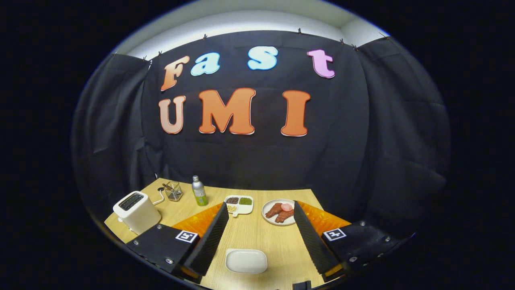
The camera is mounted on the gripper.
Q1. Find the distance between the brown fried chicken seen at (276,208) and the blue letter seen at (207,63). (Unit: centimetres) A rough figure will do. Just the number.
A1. 109

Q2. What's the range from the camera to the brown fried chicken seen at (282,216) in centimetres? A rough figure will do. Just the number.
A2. 54

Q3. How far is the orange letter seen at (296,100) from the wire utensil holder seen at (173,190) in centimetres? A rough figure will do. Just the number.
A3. 90

